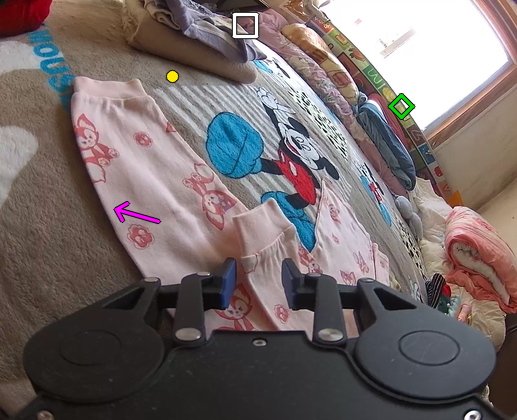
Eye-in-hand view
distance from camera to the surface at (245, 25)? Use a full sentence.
The surface at (245, 25) has a depth from the camera of 41.9 in.

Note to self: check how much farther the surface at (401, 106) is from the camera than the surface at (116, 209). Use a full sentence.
Seen from the camera, the surface at (401, 106) lies further off than the surface at (116, 209) by about 48.7 in.

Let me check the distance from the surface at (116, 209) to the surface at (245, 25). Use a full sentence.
The segment joining the surface at (116, 209) and the surface at (245, 25) has a length of 55.0 in.

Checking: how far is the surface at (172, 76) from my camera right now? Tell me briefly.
The depth at the surface at (172, 76) is 9.7 in.

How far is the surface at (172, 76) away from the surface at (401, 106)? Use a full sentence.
The segment joining the surface at (172, 76) and the surface at (401, 106) has a length of 64.9 in.

